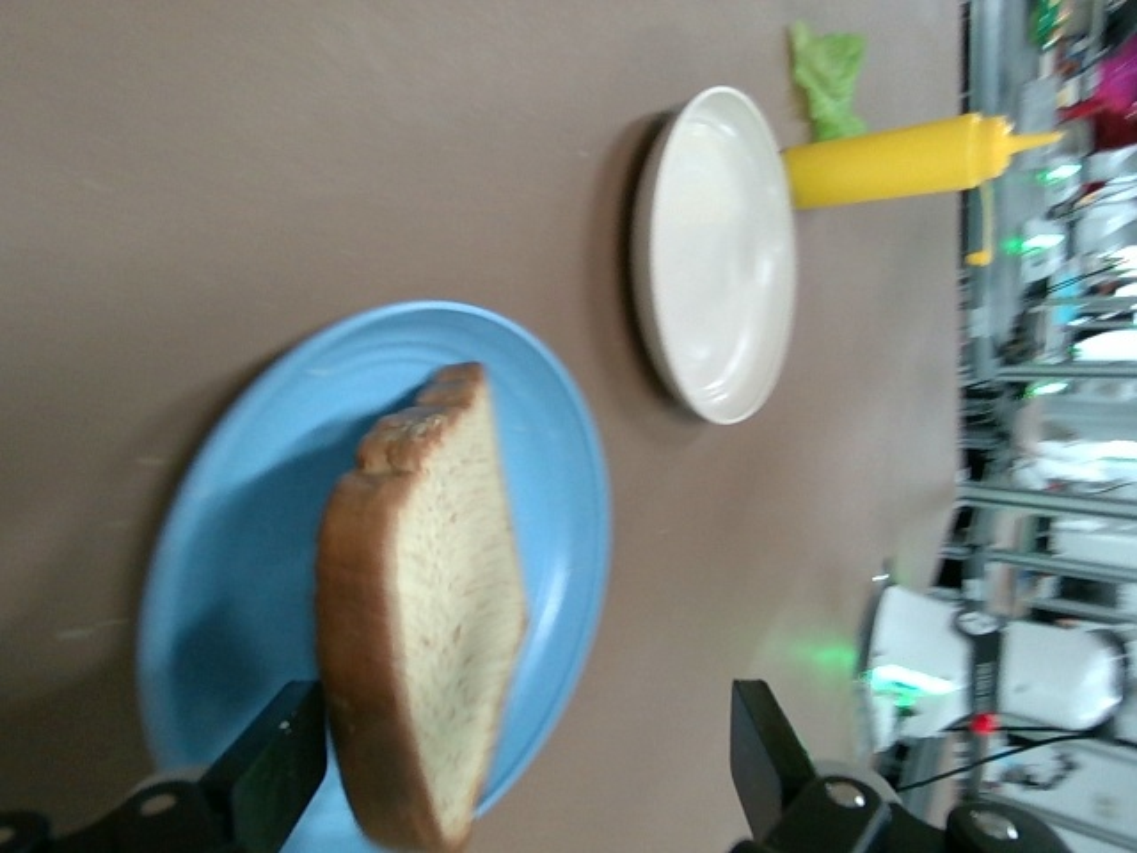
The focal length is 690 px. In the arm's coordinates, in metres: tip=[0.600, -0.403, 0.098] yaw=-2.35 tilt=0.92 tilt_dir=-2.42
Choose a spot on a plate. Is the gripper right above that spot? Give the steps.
Plate: pixel (230, 534)
Where the gripper would land: (445, 660)
Error right in the picture ≈ -0.021 m
Error up in the picture ≈ 0.028 m
Picture right, in the arm's axes = (cos(yaw), sin(yaw)) = (cos(-2.35), sin(-2.35)) = (-0.703, -0.711)
Picture up, in the arm's axes = (-sin(yaw), cos(yaw)) = (0.711, -0.703)
Move = error right × picture right + error up × picture up = -0.021 × (-0.703, -0.711) + 0.028 × (0.711, -0.703) = (0.035, -0.005) m
New position = tip + move = (0.600, -0.403) + (0.035, -0.005) = (0.635, -0.408) m
Length of the move = √(0.035² + (-0.005)²) = 0.035 m
Lined up (within 0.02 m)? 0.035 ≥ 0.02, so no
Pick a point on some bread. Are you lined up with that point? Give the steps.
Bread: pixel (429, 622)
Where the gripper would land: (445, 660)
Error right in the picture ≈ -0.006 m
Error up in the picture ≈ 0.013 m
Picture right, in the arm's axes = (cos(yaw), sin(yaw)) = (cos(-2.35), sin(-2.35)) = (-0.703, -0.711)
Picture up, in the arm's axes = (-sin(yaw), cos(yaw)) = (0.711, -0.703)
Move = error right × picture right + error up × picture up = -0.006 × (-0.703, -0.711) + 0.013 × (0.711, -0.703) = (0.013, -0.005) m
New position = tip + move = (0.600, -0.403) + (0.013, -0.005) = (0.613, -0.408) m
Length of the move = √(0.013² + (-0.005)²) = 0.014 m
Lined up (within 0.02 m)? 0.014 < 0.02, so yes
